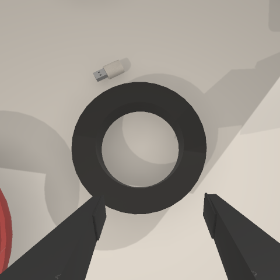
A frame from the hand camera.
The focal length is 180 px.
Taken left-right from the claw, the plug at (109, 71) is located 4.5 cm to the left.
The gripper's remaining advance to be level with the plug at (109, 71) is 11.4 cm.
